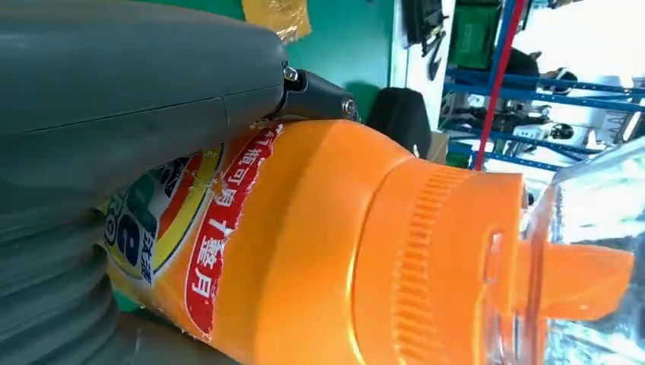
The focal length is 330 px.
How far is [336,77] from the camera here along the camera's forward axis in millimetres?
623

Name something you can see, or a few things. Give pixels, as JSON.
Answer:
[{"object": "bottle", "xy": [319, 242]}]

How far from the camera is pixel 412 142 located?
0.784 m
